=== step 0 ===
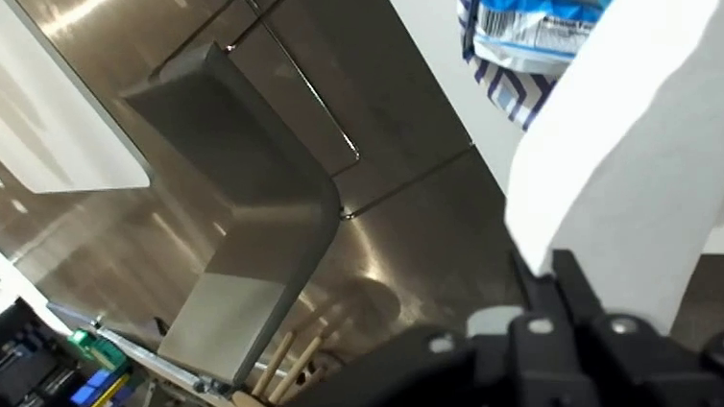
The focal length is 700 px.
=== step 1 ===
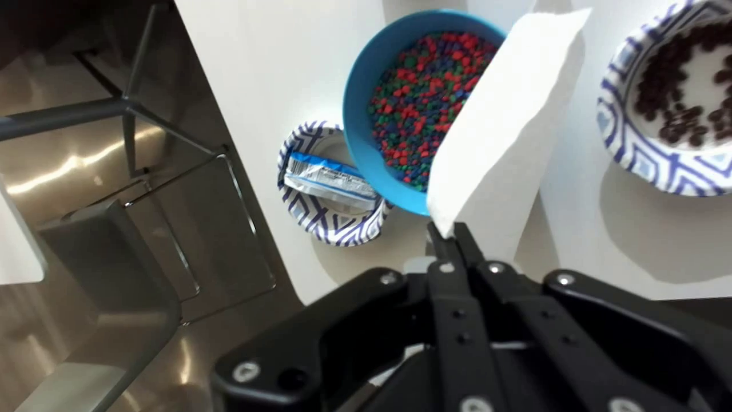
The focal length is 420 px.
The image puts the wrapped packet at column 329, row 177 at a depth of 0.457 metres.
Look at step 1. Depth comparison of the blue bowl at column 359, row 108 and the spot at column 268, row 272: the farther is the spot at column 268, row 272.
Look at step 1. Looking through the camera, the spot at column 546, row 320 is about 0.095 metres away.
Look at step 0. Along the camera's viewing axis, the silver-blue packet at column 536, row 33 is 0.393 metres out.
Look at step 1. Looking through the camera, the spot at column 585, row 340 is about 0.089 metres away.
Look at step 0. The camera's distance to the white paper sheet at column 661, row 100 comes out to 0.155 metres.
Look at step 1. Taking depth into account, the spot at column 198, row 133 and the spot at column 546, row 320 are 1.565 metres apart.
